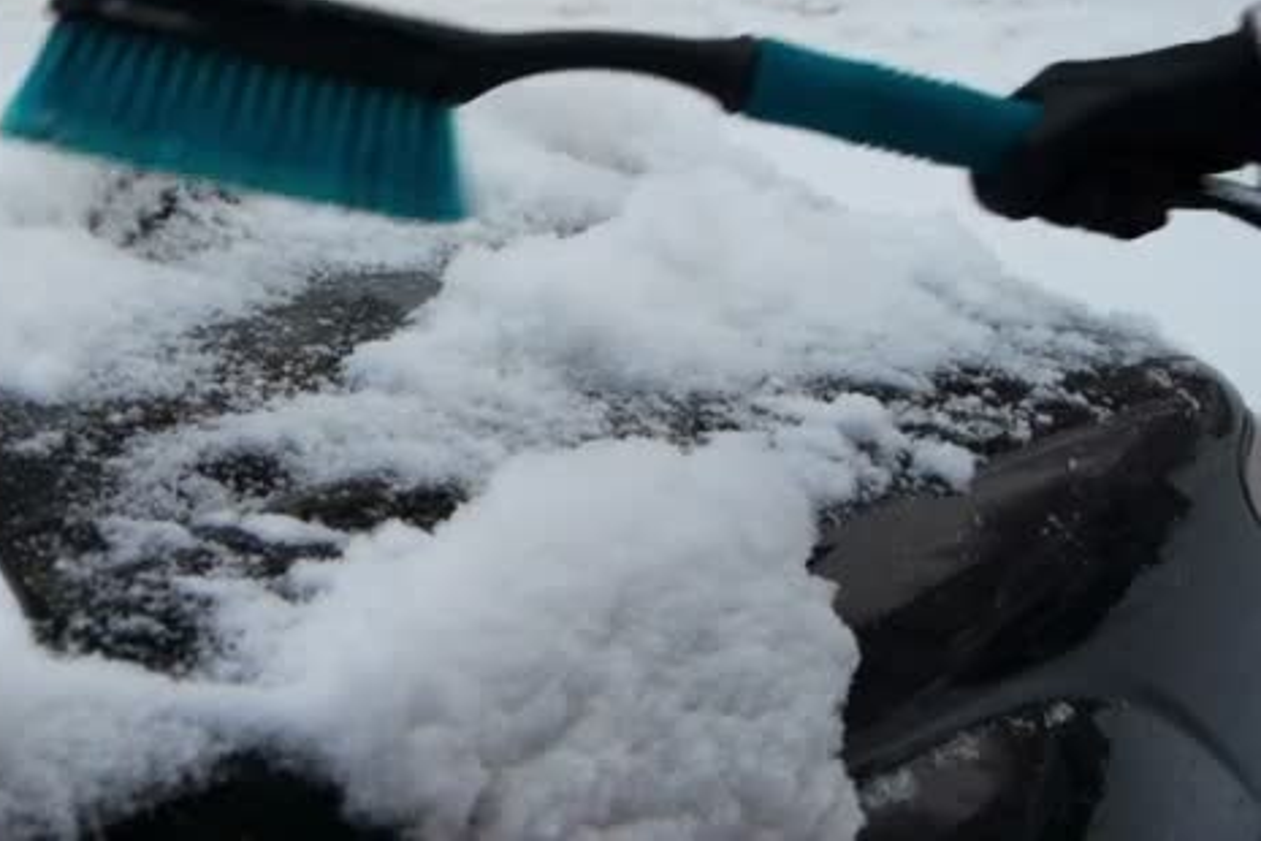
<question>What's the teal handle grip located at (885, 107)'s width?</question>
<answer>Approximately 0.037 m.</answer>
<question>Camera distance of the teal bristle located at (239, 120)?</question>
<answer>Approximately 0.863 m.</answer>
